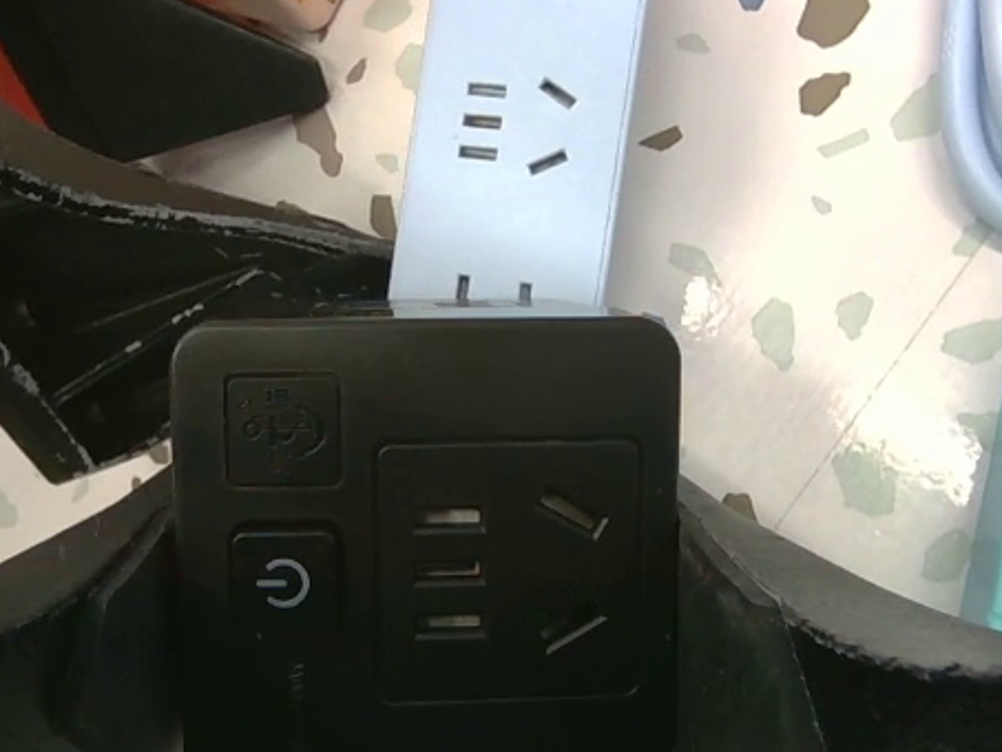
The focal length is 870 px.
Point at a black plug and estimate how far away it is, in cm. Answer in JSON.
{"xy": [428, 478], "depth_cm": 10.0}
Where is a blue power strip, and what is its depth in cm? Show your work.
Position in the image: (531, 56)
Edges: (425, 48), (635, 78)
Apparent size = √((635 − 425)² + (78 − 48)²) = 212 px
Actual size ≈ 4.3 cm
Depth = focal length × actual size ÷ apparent size = 870 × 4.3 ÷ 212 = 17.6 cm
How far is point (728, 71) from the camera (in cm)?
20.7
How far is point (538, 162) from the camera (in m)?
0.172
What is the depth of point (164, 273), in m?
0.168
